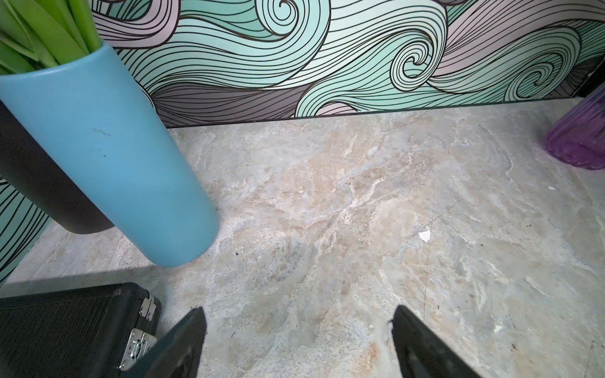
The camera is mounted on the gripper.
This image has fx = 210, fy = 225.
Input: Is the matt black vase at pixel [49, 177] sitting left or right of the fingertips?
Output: Left
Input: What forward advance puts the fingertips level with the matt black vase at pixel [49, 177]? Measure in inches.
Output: 6.6 inches
